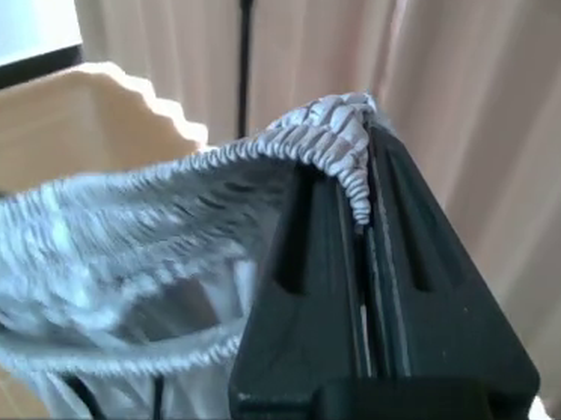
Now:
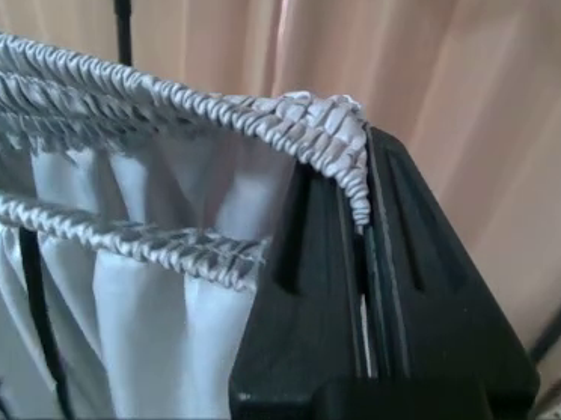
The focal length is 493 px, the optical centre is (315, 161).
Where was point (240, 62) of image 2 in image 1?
[352, 61]
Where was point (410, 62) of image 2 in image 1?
[532, 66]
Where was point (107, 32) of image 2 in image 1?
[230, 27]
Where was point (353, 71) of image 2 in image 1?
[468, 74]
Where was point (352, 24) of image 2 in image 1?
[470, 25]
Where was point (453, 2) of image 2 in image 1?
out of view
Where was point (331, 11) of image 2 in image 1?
[449, 11]
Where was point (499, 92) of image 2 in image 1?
out of view
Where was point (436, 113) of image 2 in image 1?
[556, 122]
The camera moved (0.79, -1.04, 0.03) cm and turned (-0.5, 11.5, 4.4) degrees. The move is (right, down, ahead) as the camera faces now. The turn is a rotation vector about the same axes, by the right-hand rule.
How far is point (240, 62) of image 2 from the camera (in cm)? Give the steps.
In image 1: (352, 61)
Lens distortion: small
Corrected for the turn = (352, 61) rotated by (0.5, -11.5, -4.4) degrees = (245, 57)
Parallax in x = 245 − 240 = 5 px, too small to triangulate
Estimated depth ≈ 91.9 cm
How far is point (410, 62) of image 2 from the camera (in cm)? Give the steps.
In image 1: (532, 66)
Lens distortion: small
Corrected for the turn = (532, 66) rotated by (0.5, -11.5, -4.4) degrees = (415, 56)
Parallax in y = 56 − 62 = -6 px, too small to triangulate
Estimated depth ≈ 75.0 cm
